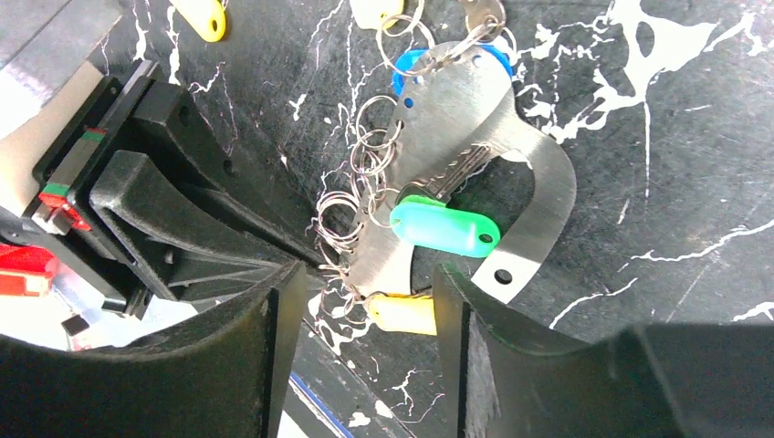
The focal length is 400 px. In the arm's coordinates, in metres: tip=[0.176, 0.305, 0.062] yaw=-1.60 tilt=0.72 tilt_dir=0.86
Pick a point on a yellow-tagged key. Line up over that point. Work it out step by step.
Yellow-tagged key: pixel (399, 312)
Going straight down, the gripper lands at: (414, 233)
Gap right in the image ≈ -0.011 m
Gap up in the image ≈ -0.053 m
Image right, in the arm's axes = (cos(yaw), sin(yaw)) = (cos(-1.60), sin(-1.60)) = (-0.029, -1.000)
Image up, in the arm's axes = (-sin(yaw), cos(yaw)) = (1.000, -0.029)
Move = gap right · image right + gap up · image up = -0.011 · (-0.029, -1.000) + (-0.053) · (1.000, -0.029) = (-0.053, 0.013) m
Target = tip + move = (0.176, 0.305) + (-0.053, 0.013) = (0.123, 0.318) m
Length of the move = √((-0.053)² + 0.013²) = 0.055 m
Already lined up (within 0.02 m)? 0.055 ≥ 0.02, so no
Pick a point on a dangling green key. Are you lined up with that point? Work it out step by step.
Dangling green key: pixel (442, 228)
Going straight down, the gripper lands at: (414, 233)
Gap right in the image ≈ 0.012 m
Gap up in the image ≈ 0.005 m
Image right, in the arm's axes = (cos(yaw), sin(yaw)) = (cos(-1.60), sin(-1.60)) = (-0.029, -1.000)
Image up, in the arm's axes = (-sin(yaw), cos(yaw)) = (1.000, -0.029)
Move = gap right · image right + gap up · image up = 0.012 · (-0.029, -1.000) + 0.005 · (1.000, -0.029) = (0.005, -0.012) m
Target = tip + move = (0.176, 0.305) + (0.005, -0.012) = (0.181, 0.293) m
Length of the move = √(0.005² + (-0.012)²) = 0.013 m
Lined up (within 0.02 m)? 0.013 < 0.02, so yes
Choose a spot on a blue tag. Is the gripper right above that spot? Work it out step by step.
Blue tag: pixel (404, 63)
Going straight down, the gripper lands at: (414, 233)
Gap right in the image ≈ -0.012 m
Gap up in the image ≈ 0.071 m
Image right, in the arm's axes = (cos(yaw), sin(yaw)) = (cos(-1.60), sin(-1.60)) = (-0.029, -1.000)
Image up, in the arm's axes = (-sin(yaw), cos(yaw)) = (1.000, -0.029)
Move = gap right · image right + gap up · image up = -0.012 · (-0.029, -1.000) + 0.071 · (1.000, -0.029) = (0.071, 0.010) m
Target = tip + move = (0.176, 0.305) + (0.071, 0.010) = (0.247, 0.315) m
Length of the move = √(0.071² + 0.010²) = 0.072 m
Lined up (within 0.02 m)? 0.072 ≥ 0.02, so no
